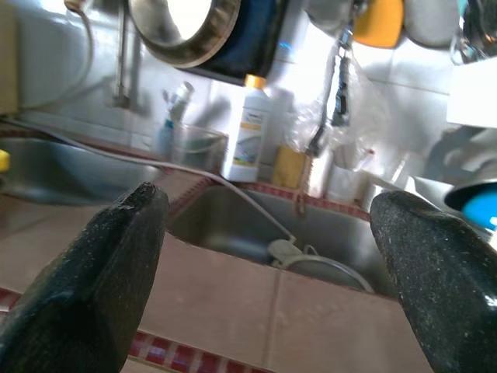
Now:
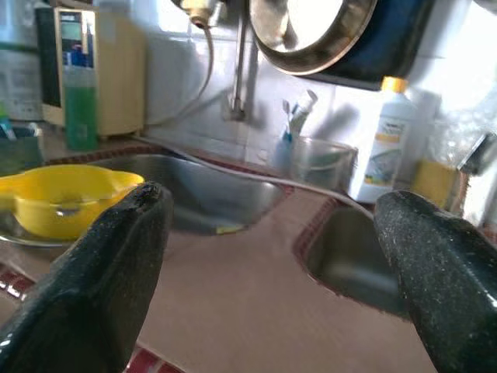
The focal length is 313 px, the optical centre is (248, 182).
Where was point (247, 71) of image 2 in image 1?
[130, 60]
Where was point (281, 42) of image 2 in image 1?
[160, 35]
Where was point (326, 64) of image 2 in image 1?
[200, 59]
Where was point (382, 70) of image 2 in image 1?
[247, 68]
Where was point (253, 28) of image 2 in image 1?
[133, 19]
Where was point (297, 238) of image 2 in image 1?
hidden
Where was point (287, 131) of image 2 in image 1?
[168, 119]
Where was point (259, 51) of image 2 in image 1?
[141, 42]
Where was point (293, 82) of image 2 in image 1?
[174, 74]
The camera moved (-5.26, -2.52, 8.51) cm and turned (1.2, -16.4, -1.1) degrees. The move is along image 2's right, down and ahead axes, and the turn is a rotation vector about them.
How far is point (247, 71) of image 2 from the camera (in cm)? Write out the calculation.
Match in image 1: (130, 60)
Lens distortion: small
With the camera's turn undone = (130, 60) rotated by (-1.2, 16.4, 1.1) degrees = (227, 73)
Parallax in x = 227 - 247 = -20 px
Pixels from centre = 227 - 248 = -21 px
Depth = (focal length · move right - pixels from centre · move ahead) / parallax = (313 · (-5.26) - (-21) · 8.51) / (-20) = (-1646.38 - (-178.71)) / (-20) = -1467.67 / (-20) = 73.4 cm
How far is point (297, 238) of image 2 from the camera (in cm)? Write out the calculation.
Match in image 1: hidden, so can't triangulate
Estimated depth ≈ 41.8 cm
